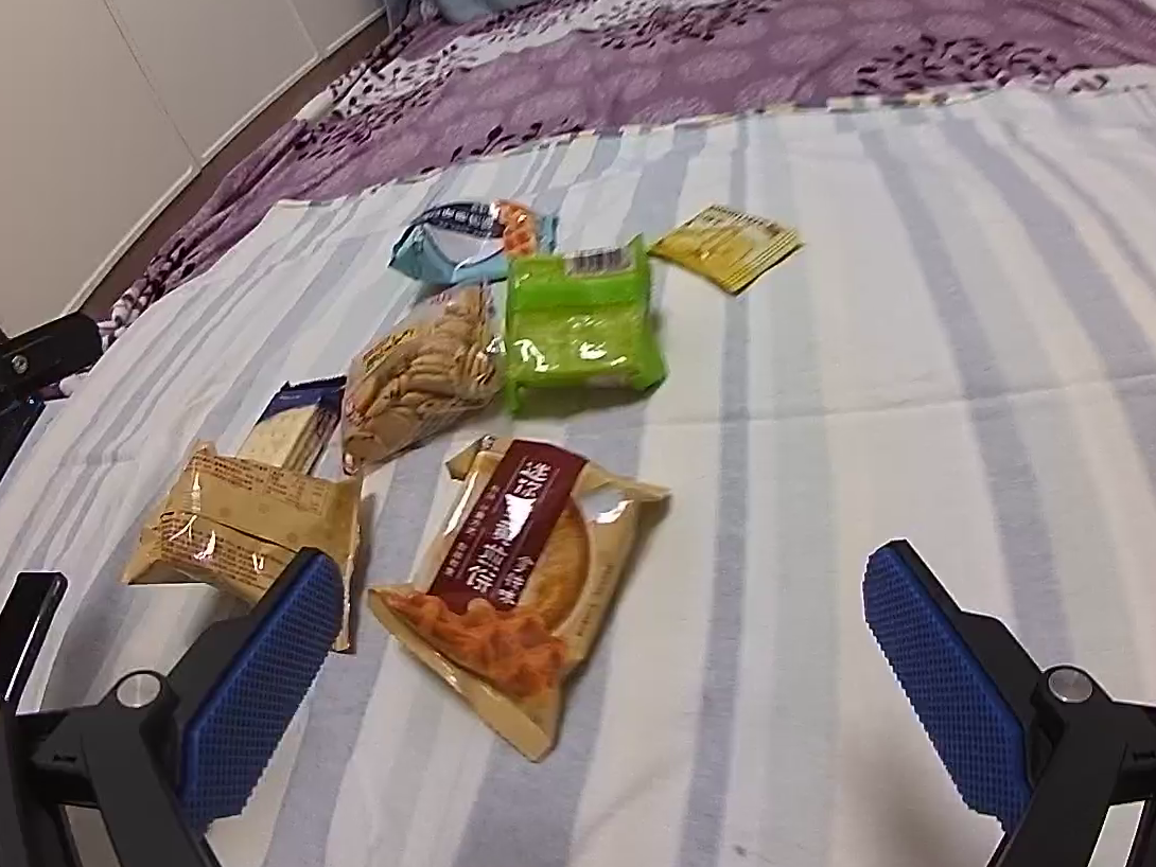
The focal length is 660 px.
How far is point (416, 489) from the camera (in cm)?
27.9
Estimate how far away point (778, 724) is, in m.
0.163
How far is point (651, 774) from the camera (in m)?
0.162
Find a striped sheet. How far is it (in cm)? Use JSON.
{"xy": [743, 844], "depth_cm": 13.9}
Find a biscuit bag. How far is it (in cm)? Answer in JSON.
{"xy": [520, 576], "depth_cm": 19.8}
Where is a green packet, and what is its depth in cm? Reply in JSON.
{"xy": [579, 313], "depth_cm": 27.6}
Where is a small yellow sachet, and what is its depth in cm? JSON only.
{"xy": [725, 246], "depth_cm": 32.7}
